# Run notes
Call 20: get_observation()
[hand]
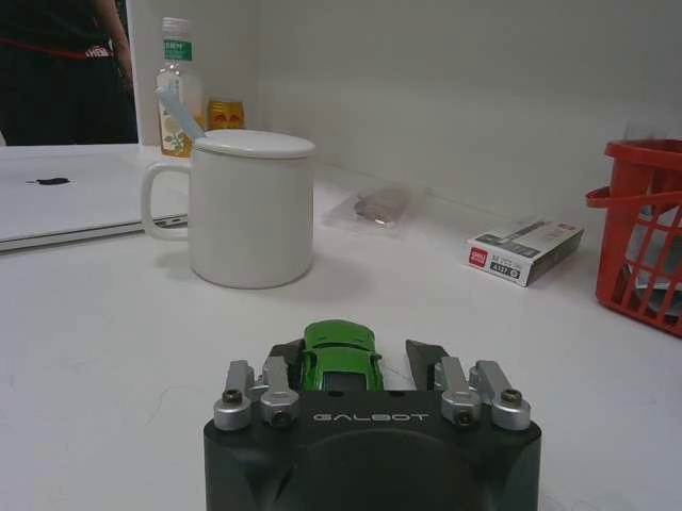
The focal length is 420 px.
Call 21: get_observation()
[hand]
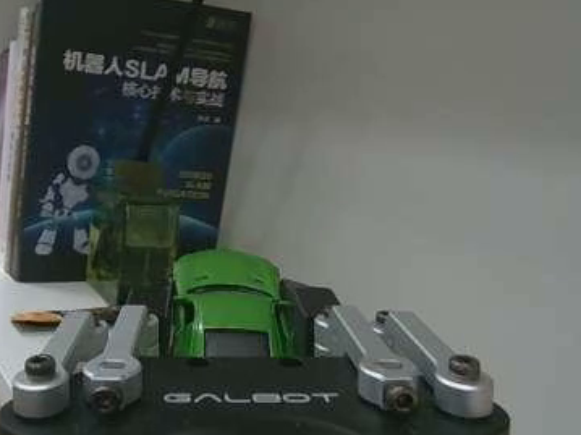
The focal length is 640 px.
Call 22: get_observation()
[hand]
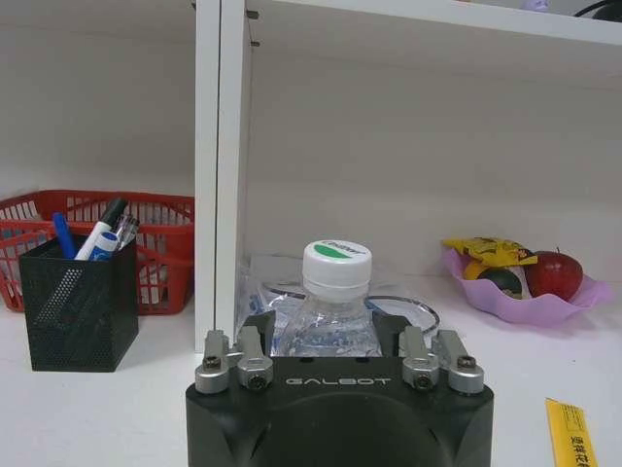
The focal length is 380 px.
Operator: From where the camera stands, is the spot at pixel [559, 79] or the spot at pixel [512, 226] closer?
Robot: The spot at pixel [559, 79]
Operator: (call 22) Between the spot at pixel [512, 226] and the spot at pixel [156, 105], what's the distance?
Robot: 60.0 centimetres
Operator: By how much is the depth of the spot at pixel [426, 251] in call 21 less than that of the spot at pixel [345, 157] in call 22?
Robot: 16.2 centimetres
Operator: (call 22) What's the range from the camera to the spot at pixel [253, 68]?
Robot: 53.2 centimetres
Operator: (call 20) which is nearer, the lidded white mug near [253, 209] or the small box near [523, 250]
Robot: The lidded white mug
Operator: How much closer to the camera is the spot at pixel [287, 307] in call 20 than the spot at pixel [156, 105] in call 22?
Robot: 26.5 centimetres
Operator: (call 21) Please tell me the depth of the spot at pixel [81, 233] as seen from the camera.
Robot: 57.1 centimetres
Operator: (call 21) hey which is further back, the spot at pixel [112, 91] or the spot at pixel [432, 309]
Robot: The spot at pixel [112, 91]
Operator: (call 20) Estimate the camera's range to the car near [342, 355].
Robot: 19.7 centimetres
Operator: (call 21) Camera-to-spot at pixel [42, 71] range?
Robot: 52.1 centimetres
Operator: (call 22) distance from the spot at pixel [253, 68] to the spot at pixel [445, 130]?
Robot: 30.4 centimetres
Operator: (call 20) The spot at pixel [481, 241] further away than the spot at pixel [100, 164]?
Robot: No
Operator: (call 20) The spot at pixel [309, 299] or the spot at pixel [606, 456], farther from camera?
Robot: The spot at pixel [309, 299]
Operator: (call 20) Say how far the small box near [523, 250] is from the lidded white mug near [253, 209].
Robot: 22.3 centimetres
